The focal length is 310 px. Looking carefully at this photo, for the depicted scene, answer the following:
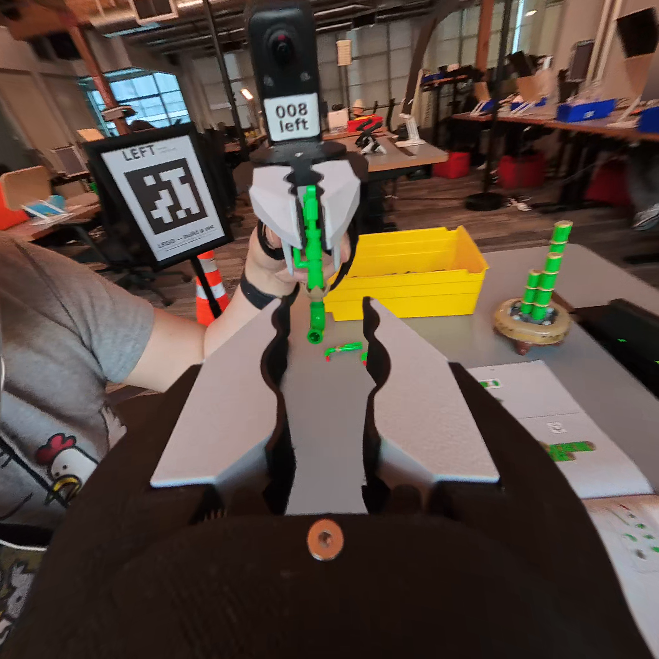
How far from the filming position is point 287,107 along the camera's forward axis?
228 millimetres

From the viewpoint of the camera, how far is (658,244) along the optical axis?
203.6 centimetres

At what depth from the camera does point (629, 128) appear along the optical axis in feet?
5.67

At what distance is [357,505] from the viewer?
1.112ft

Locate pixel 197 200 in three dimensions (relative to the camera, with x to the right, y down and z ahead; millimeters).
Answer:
(-357, -350, 831)

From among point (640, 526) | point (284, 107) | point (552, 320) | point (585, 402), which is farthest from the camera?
point (552, 320)

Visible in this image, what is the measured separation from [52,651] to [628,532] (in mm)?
407

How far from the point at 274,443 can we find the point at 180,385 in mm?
34

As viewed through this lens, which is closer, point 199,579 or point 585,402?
point 199,579

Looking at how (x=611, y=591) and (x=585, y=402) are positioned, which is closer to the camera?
(x=611, y=591)

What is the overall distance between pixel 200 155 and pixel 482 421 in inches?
36.76

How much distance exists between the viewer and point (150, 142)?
713 millimetres

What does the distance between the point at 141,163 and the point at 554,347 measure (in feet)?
3.04

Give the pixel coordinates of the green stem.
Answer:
(313, 271)

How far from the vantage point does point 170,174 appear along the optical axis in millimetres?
766

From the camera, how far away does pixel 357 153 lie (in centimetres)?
22.2

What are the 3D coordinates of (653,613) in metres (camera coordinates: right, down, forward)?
(0.249, 0.218, 0.241)

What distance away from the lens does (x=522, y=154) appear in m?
3.44
